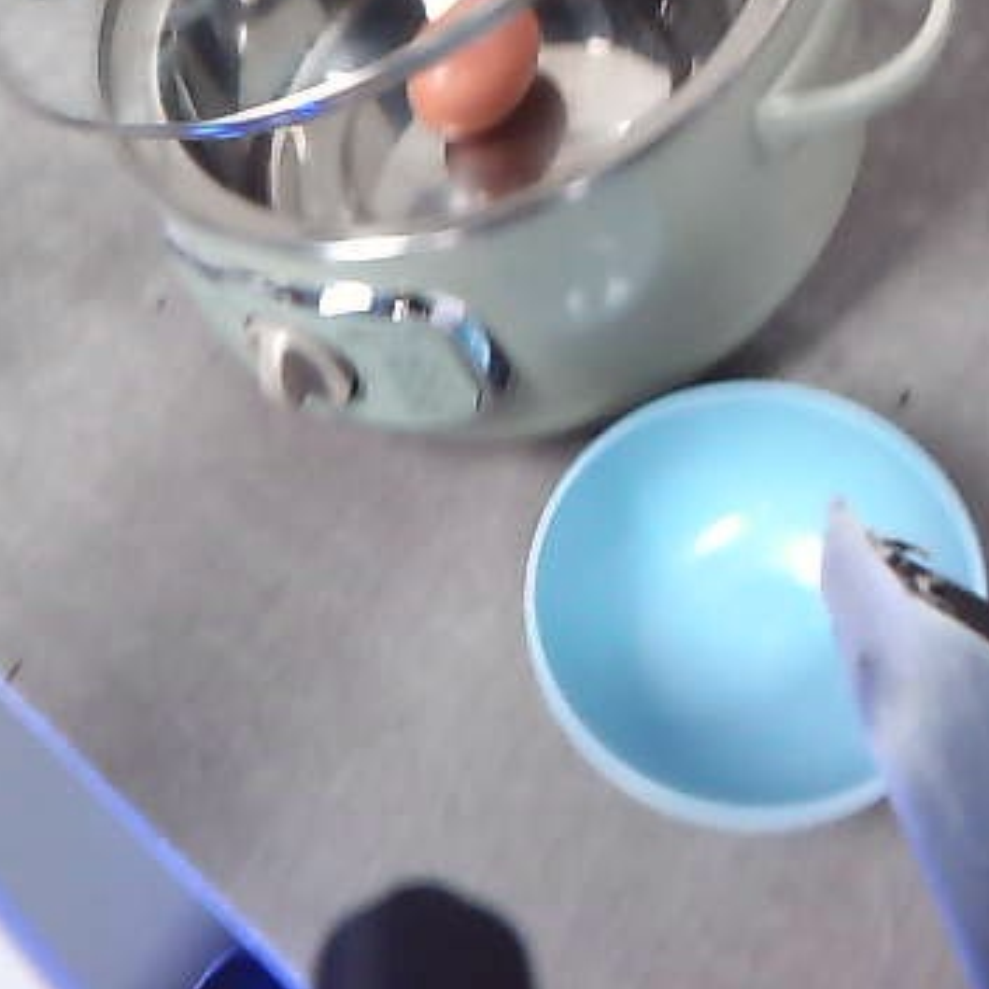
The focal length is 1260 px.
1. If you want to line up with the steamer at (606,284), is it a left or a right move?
right
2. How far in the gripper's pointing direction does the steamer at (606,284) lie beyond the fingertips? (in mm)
approx. 213 millimetres
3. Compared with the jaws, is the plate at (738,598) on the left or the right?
right
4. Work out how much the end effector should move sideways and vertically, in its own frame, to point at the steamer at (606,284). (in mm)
57 millimetres right, then 45 millimetres down
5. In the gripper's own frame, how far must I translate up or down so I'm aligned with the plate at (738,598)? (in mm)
147 millimetres down
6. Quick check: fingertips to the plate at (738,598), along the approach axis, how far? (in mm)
approx. 213 millimetres
